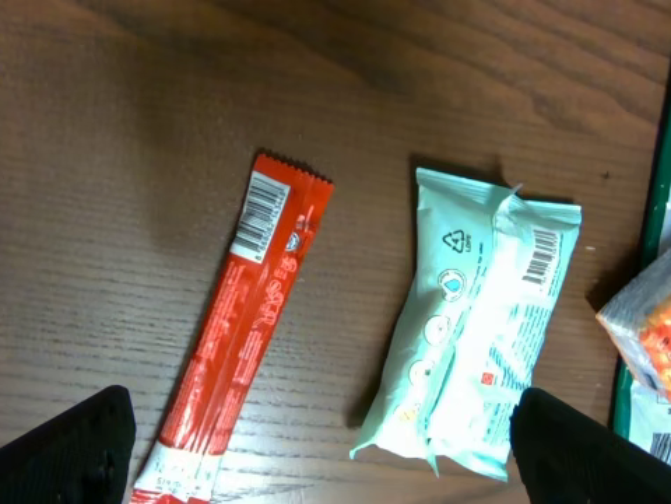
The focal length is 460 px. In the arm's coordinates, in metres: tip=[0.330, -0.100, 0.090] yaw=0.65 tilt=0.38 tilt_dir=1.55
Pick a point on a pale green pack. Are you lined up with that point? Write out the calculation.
Pale green pack: at (498, 240)
Going straight down, the gripper lands at: (261, 301)
Offset right in the image ≈ 0.093 m
Offset up in the image ≈ 0.025 m
Image right, in the arm's axes = (cos(yaw), sin(yaw)) = (cos(0.65), sin(0.65)) = (0.796, 0.605)
Image up, in the arm's axes = (-sin(yaw), cos(yaw)) = (-0.605, 0.796)
Move = offset right × image right + offset up × image up = 0.093 × (0.796, 0.605) + 0.025 × (-0.605, 0.796) = (0.059, 0.076) m
Target = tip + move = (0.330, -0.100) + (0.059, 0.076) = (0.389, -0.024) m
Distance to move = √(0.059² + 0.076²) = 0.096 m
Lined up (within 0.02 m)? 0.096 ≥ 0.02, so no
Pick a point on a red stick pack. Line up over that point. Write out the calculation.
Red stick pack: at (285, 200)
Going straight down, the gripper lands at: (261, 301)
Offset right in the image ≈ 0.010 m
Offset up in the image ≈ 0.040 m
Image right, in the arm's axes = (cos(yaw), sin(yaw)) = (cos(0.65), sin(0.65)) = (0.796, 0.605)
Image up, in the arm's axes = (-sin(yaw), cos(yaw)) = (-0.605, 0.796)
Move = offset right × image right + offset up × image up = 0.010 × (0.796, 0.605) + 0.040 × (-0.605, 0.796) = (-0.016, 0.038) m
Target = tip + move = (0.330, -0.100) + (-0.016, 0.038) = (0.314, -0.062) m
Distance to move = √((-0.016)² + 0.038²) = 0.041 m
Lined up already (within 0.02 m)? 0.041 ≥ 0.02, so no
